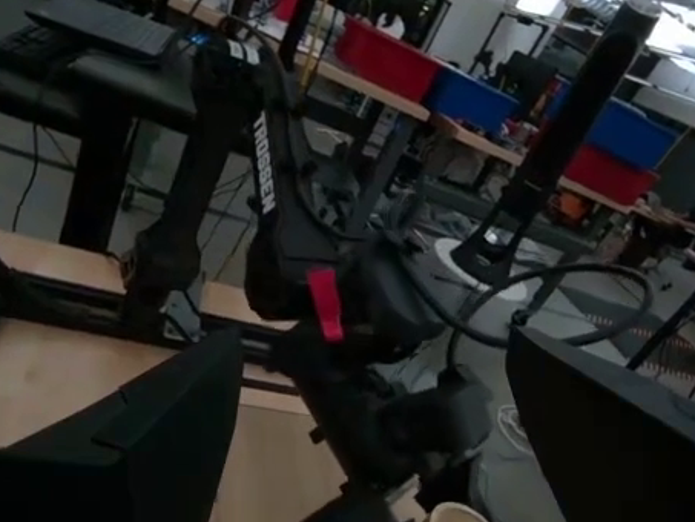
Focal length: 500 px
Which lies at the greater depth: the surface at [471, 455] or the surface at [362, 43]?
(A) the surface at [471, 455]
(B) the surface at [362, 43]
B
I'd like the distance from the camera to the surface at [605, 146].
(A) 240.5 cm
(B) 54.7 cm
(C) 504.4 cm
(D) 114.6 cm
A
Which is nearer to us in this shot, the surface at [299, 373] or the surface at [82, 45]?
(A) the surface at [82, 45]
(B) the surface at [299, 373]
B
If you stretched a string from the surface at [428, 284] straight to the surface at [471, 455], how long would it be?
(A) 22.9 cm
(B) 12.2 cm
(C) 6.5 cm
B
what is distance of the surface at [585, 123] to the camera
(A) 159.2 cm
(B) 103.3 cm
A
